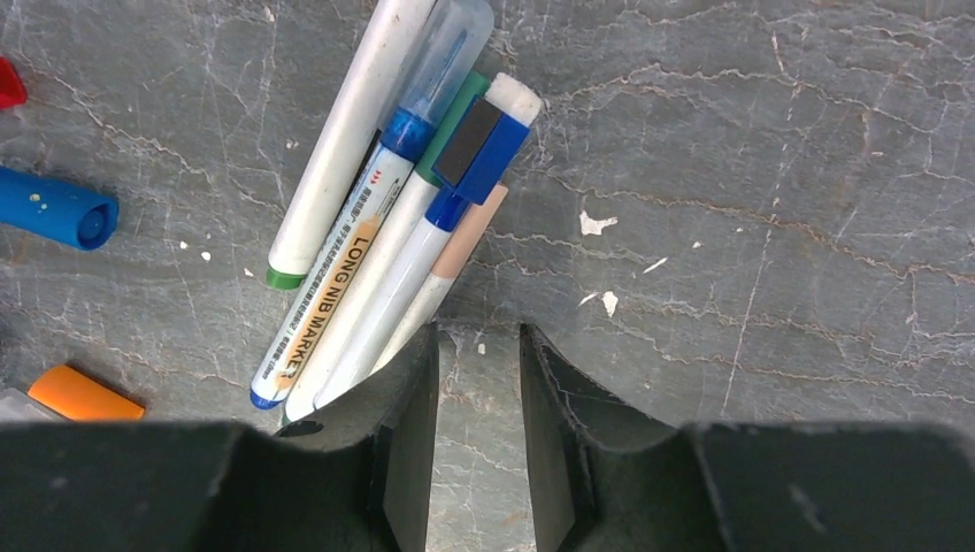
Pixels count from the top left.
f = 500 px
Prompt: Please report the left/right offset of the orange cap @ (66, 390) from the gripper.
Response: left by 0.133 metres

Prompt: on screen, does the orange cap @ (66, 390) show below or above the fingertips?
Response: below

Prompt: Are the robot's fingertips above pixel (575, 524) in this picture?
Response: yes

